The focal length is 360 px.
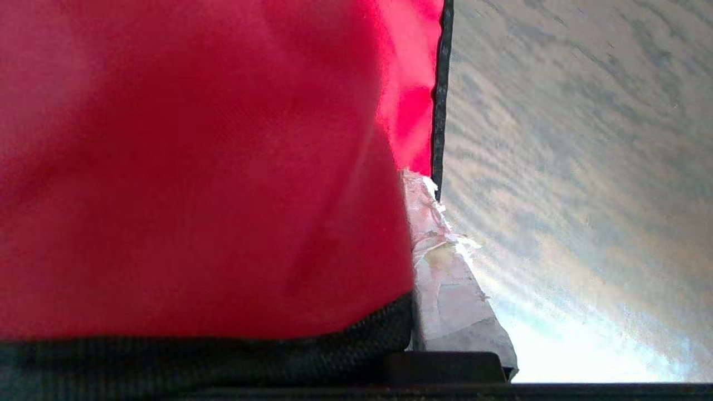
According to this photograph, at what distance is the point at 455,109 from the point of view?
0.713 ft

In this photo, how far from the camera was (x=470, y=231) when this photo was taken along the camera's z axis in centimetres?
23.8
